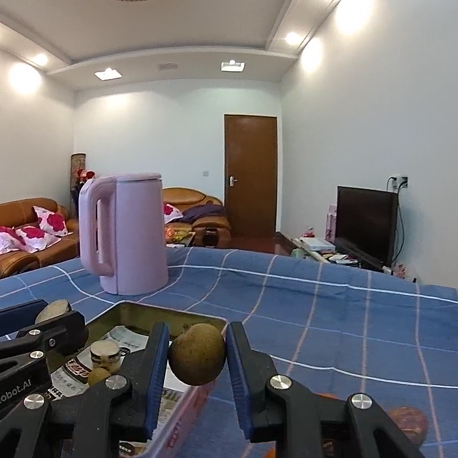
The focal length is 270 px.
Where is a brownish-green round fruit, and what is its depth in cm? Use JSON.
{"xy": [197, 353], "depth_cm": 10.7}
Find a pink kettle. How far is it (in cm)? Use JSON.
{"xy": [123, 246], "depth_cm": 45.8}
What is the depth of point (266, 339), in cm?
33.5
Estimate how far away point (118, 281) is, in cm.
47.5
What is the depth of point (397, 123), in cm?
120.6
